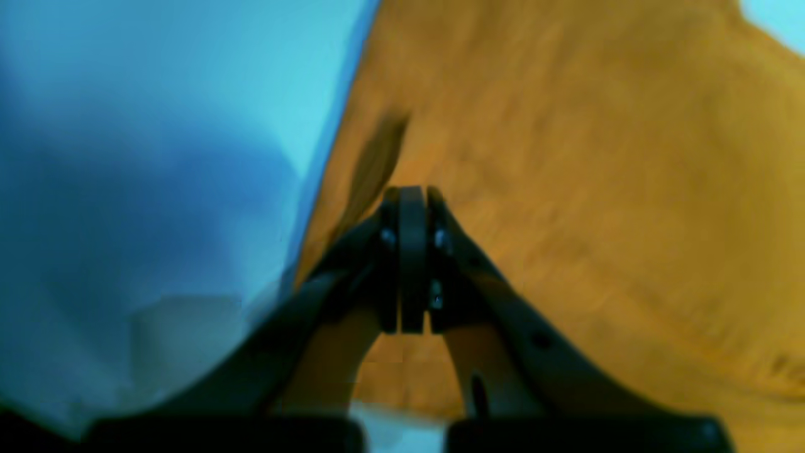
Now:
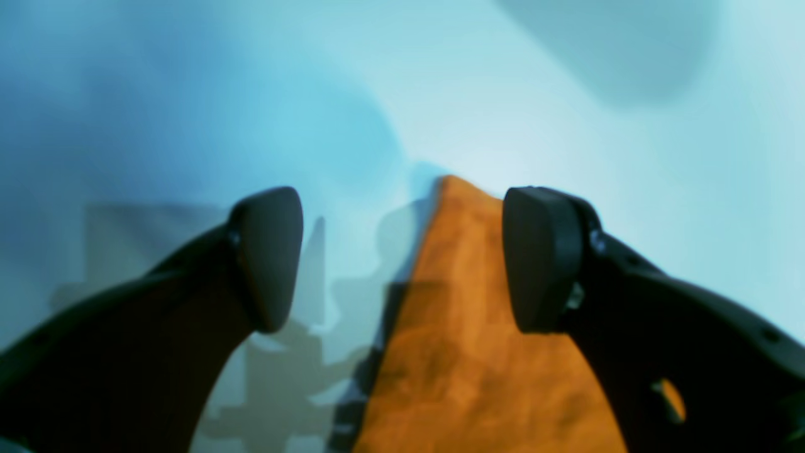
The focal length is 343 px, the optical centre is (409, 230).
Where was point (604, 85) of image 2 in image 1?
out of view
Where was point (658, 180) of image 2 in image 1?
out of view
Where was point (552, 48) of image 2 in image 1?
out of view
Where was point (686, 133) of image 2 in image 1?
out of view
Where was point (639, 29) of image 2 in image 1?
out of view
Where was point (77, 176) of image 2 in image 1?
out of view
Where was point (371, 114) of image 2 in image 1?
out of view
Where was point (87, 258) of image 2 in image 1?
out of view
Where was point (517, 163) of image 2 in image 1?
out of view
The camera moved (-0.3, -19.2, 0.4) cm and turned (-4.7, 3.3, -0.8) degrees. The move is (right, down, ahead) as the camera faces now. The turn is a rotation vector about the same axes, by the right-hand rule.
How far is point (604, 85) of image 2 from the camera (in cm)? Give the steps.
Same point in image 1: out of view, so can't triangulate
Estimated depth ~ 16.5 cm
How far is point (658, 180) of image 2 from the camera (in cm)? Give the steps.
Same point in image 1: out of view, so can't triangulate
Estimated depth ~ 17.3 cm
